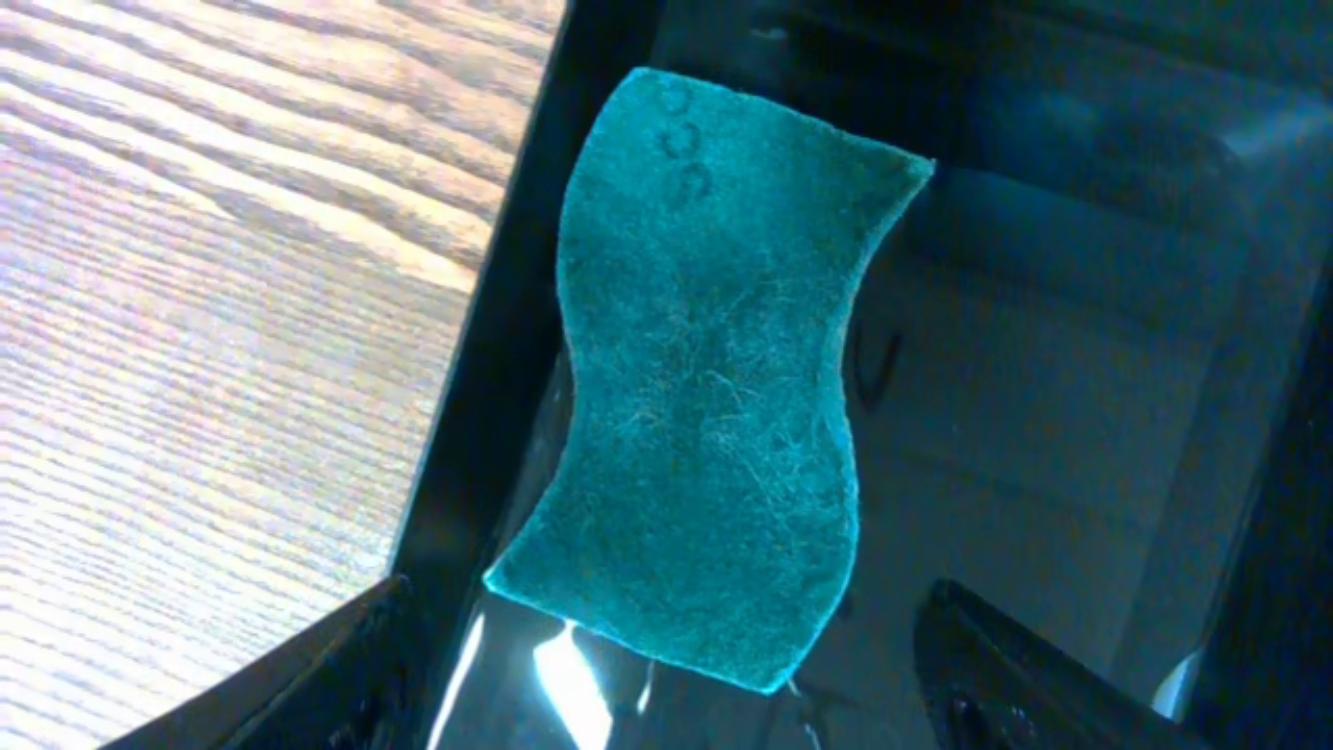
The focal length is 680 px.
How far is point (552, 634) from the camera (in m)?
0.165
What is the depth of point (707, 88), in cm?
13.3
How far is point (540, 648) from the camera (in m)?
0.165
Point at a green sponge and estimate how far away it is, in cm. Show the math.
Pixel: (682, 548)
Edges: (651, 658), (767, 101)
Apparent span = sqrt((767 - 651)^2 + (658 - 101)^2) = 569 px
Actual span: about 11.3 cm
Distance = focal length * actual span / apparent span = 680 * 11.3 / 569 = 13.5 cm
